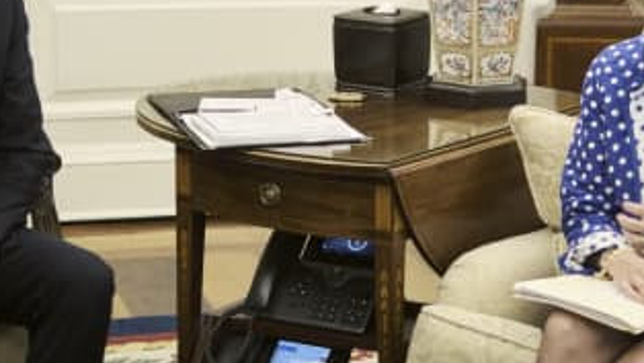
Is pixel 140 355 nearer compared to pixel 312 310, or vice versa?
pixel 312 310

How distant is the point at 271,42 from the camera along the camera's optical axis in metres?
5.27

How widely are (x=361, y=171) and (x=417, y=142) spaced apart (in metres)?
0.17

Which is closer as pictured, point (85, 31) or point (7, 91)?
point (7, 91)

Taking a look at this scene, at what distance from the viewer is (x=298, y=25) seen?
5.27 meters

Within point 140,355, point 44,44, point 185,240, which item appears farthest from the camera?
point 44,44

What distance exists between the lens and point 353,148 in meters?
3.15

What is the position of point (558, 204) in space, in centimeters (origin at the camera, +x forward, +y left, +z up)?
(320, -38, -4)

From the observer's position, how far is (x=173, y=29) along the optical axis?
5.21 metres

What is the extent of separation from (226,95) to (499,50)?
1.61 feet

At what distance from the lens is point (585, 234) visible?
300 cm

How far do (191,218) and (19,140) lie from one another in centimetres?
32

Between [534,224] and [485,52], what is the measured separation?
315mm

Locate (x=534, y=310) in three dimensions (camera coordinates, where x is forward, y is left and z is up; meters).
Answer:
(3.15, -0.34, -0.20)

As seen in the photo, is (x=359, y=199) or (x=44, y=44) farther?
(x=44, y=44)

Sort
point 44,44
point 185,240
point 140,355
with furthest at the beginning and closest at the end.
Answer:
point 44,44 → point 140,355 → point 185,240

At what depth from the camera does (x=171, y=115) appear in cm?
337

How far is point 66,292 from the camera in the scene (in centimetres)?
311

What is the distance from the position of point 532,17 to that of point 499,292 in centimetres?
224

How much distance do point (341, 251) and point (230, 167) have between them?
0.86 ft

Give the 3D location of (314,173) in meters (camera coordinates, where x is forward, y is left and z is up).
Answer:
(3.11, 0.01, 0.01)

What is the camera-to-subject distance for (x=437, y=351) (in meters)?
3.02

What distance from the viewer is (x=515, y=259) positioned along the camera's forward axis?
3186mm
